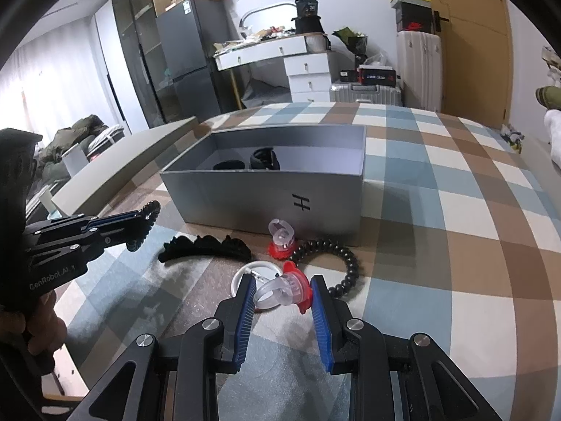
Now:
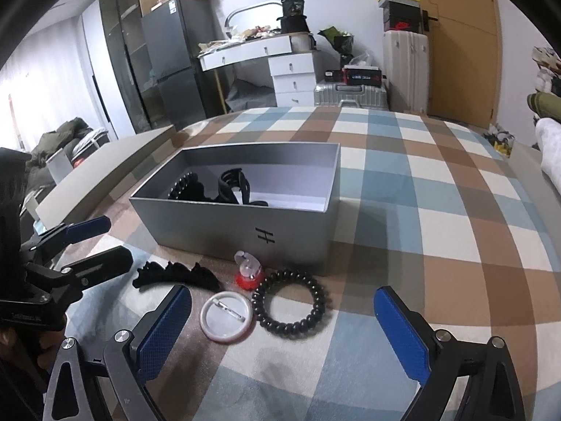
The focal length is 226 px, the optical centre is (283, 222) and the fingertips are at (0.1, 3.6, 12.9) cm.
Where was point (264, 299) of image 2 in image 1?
[298, 267]
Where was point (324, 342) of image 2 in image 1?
[358, 307]
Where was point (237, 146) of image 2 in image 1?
[268, 129]
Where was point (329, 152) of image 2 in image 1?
[357, 134]
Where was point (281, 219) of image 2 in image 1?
[320, 183]
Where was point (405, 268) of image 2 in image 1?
[430, 242]
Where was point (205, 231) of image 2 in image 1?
[238, 203]
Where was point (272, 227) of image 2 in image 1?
[309, 193]
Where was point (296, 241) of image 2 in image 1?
[331, 207]
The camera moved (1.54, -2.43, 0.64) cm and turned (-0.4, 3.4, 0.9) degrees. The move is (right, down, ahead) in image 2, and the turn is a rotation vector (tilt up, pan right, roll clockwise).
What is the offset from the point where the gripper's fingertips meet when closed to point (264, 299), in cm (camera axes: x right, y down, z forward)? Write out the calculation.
Same point in image 1: (298, 267)
Lens distortion: too large to triangulate
Estimated depth: about 16.1 cm
Right of the camera: about -1.4 cm
Down from the camera: about 5.7 cm
From the fingertips = (right, down, depth) - fingertips = (-1.4, 5.7, 16.1) - (0.1, 3.6, 12.9) = (-1.5, 2.1, 3.2) cm
Is that point where the fingertips would close? no
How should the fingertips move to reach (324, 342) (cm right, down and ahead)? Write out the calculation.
Same point in image 1: (358, 307)
Lens distortion: too large to triangulate
Estimated depth: about 13.0 cm
Right of the camera: about 2.7 cm
Down from the camera: about 7.8 cm
From the fingertips = (right, down, depth) - fingertips = (2.7, 7.8, 13.0) - (0.1, 3.6, 12.9) = (2.6, 4.2, 0.1) cm
Is that point where the fingertips would close? no
